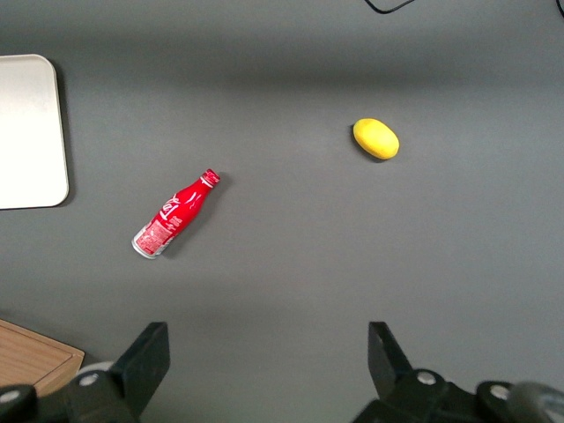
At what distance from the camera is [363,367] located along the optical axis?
0.650 metres

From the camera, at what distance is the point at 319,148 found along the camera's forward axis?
1.904 ft

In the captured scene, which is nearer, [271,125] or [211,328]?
[271,125]

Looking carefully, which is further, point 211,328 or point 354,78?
point 211,328

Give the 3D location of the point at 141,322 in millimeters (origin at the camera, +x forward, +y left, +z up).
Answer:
(637, 265, -207)

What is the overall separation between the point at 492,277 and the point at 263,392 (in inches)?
17.88

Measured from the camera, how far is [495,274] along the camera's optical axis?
612 millimetres

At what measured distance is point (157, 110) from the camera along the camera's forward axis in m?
0.571

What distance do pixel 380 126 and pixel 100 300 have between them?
551mm

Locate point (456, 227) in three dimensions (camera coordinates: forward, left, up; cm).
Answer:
(59.9, -28.8, -3.2)

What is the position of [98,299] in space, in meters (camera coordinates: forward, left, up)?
(0.608, 0.327, -0.156)

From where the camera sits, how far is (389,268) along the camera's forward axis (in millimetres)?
607

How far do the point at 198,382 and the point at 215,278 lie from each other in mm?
196

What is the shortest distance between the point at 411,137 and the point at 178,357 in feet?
1.851

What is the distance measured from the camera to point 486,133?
58.1 centimetres

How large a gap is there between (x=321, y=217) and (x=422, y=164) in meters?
0.190

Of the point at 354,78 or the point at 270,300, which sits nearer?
the point at 354,78

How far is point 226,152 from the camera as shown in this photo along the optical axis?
0.580 metres

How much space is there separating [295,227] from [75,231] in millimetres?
371

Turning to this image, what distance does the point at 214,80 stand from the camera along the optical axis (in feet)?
1.859

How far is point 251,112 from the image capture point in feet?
1.881
